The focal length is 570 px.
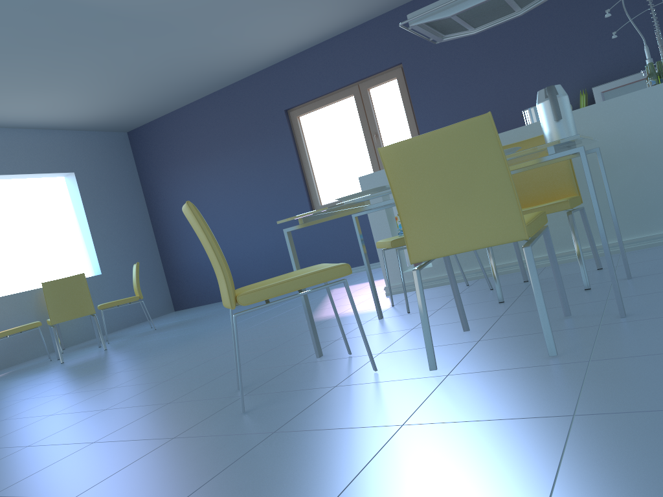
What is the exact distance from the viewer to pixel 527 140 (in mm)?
2814

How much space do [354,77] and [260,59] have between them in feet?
3.45

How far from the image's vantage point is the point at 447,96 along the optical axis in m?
5.59

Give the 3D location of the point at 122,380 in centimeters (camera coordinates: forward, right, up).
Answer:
(312, -114, -72)

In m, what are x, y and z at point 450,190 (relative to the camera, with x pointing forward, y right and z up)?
(1.67, 0.35, 0.17)

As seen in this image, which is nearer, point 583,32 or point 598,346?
point 598,346

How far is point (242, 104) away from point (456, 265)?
13.5 feet

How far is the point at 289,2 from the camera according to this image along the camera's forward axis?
4.93m

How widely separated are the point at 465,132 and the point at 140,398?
179cm

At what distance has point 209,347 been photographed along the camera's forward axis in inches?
139

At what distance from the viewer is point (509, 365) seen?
1619 millimetres

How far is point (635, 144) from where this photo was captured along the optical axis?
2.96 metres

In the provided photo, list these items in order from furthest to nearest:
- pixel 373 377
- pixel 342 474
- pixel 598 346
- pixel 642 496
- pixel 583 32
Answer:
pixel 583 32
pixel 373 377
pixel 598 346
pixel 342 474
pixel 642 496

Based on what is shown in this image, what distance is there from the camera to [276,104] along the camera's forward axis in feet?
21.4

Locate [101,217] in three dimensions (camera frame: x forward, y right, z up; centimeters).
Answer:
(710, -284, 38)

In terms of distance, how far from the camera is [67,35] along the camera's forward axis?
447 cm

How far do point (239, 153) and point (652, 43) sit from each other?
435 centimetres

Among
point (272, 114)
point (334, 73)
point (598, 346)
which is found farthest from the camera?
point (272, 114)

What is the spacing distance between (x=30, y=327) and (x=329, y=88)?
12.4ft

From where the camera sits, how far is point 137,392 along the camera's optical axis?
266 centimetres

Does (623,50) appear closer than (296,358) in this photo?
No

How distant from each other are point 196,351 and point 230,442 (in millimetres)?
1977
